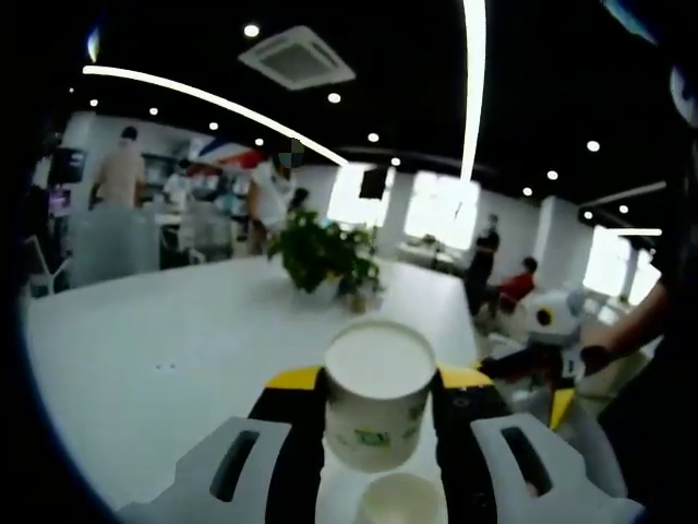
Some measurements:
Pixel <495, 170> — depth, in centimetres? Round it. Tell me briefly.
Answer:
Estimated at 418 centimetres.
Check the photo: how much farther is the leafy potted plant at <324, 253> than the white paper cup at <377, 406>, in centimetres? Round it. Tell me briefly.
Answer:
That's about 59 centimetres.
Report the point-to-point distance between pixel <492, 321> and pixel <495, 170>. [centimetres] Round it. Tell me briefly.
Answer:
319 centimetres or so.
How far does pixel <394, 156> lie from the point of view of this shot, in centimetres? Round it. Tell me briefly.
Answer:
Its depth is about 484 centimetres.
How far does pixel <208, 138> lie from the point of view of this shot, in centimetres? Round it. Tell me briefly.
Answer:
Looks like 353 centimetres.
